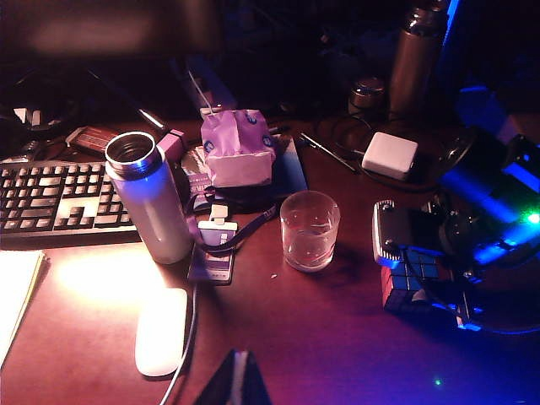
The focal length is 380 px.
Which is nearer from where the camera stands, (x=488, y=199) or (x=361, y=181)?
(x=488, y=199)

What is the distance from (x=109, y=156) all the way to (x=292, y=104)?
1.442 feet

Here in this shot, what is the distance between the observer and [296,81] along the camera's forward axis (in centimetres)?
84.3

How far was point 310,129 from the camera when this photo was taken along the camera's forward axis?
0.76m

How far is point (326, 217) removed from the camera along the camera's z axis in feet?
1.71

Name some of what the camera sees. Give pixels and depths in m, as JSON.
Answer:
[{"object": "cup", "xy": [309, 230], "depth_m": 0.534}, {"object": "cube", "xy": [402, 288], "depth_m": 0.454}, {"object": "tissue pack", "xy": [238, 147], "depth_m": 0.586}]

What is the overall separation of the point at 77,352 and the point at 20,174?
329 millimetres

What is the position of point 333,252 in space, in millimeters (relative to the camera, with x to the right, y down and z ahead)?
(84, 73, 568)

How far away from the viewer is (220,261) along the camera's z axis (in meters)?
0.56

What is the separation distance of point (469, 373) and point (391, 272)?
0.481ft

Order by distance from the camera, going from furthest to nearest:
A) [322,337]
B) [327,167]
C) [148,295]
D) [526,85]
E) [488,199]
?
[526,85] → [327,167] → [148,295] → [322,337] → [488,199]

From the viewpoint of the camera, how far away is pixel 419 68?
0.66 m

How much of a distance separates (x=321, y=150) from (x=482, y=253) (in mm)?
381

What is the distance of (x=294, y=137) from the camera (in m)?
0.74

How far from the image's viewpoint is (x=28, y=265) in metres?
0.56

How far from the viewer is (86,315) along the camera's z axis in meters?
0.51

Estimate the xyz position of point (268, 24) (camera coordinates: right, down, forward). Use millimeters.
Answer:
(-21, -449, 962)

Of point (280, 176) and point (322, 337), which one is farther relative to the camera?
point (280, 176)
